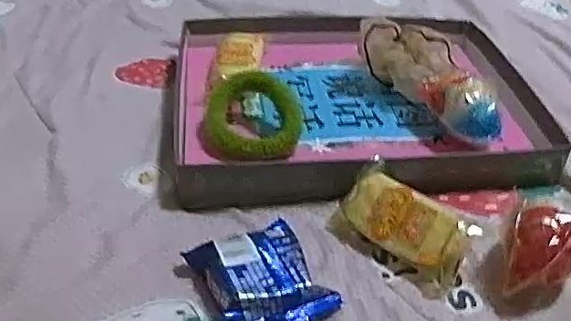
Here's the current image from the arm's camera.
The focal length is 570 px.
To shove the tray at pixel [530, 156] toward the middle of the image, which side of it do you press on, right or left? right
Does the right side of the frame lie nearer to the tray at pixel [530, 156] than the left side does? yes
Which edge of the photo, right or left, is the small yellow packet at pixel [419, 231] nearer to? right
